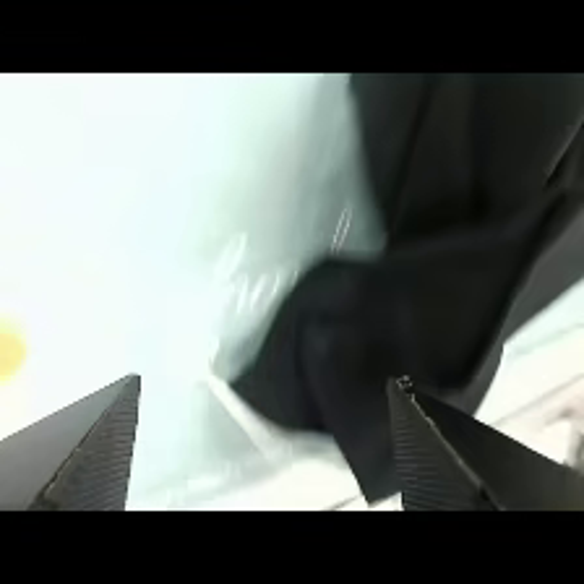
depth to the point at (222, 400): 12.5 inches
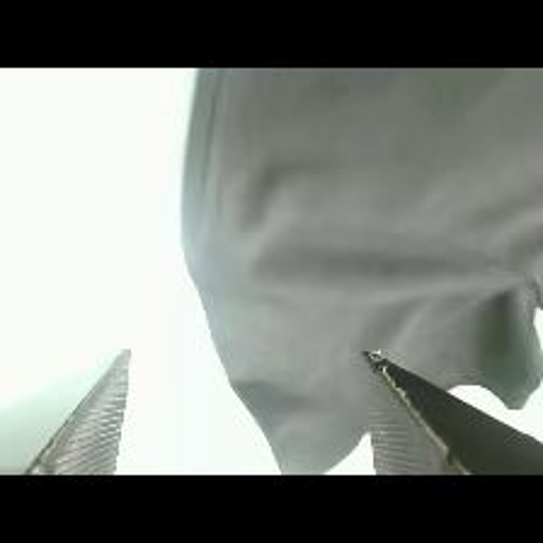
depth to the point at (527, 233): 10.9 inches
